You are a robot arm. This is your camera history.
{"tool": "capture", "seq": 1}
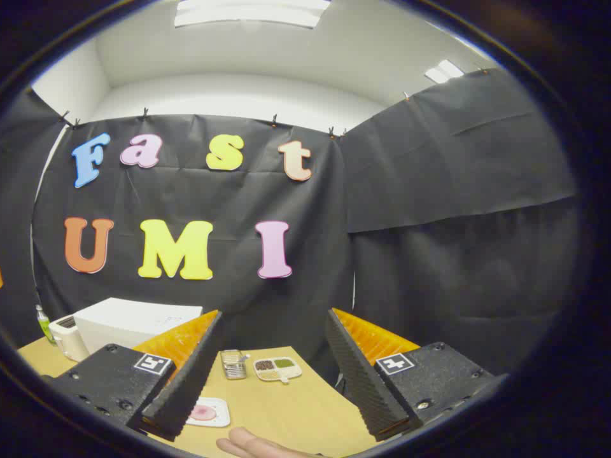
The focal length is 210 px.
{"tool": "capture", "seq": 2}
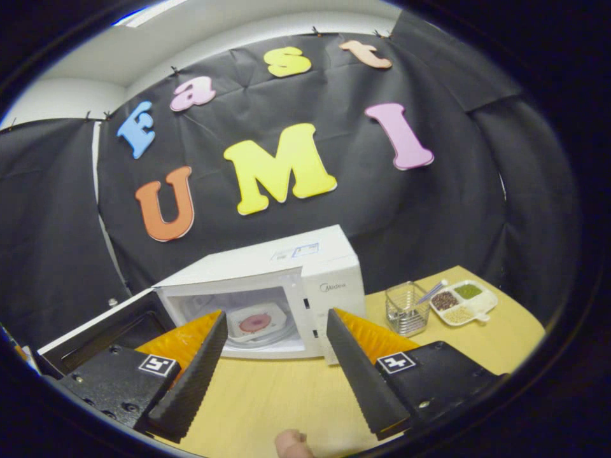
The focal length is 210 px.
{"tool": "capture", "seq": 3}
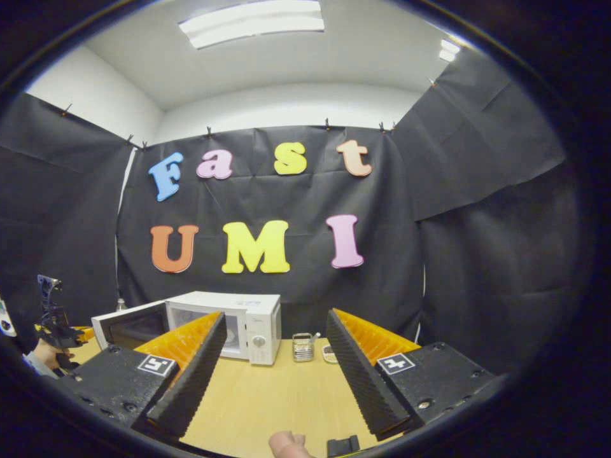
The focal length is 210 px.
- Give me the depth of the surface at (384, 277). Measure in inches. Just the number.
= 39.0
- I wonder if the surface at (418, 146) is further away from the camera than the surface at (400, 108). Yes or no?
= no
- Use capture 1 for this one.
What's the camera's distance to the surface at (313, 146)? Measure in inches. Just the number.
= 45.3
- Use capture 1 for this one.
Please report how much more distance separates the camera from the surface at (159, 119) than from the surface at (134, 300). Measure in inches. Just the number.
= 5.8
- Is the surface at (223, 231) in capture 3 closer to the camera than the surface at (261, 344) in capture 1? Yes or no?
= no
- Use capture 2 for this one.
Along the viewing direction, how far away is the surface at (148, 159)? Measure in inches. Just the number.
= 24.6
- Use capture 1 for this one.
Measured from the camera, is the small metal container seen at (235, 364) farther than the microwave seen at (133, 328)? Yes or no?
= yes
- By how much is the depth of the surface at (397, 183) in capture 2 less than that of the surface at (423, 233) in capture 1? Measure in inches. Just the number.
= 5.9
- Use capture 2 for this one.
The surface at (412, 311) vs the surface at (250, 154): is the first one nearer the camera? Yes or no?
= yes
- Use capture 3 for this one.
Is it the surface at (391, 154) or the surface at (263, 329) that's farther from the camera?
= surface at (391, 154)
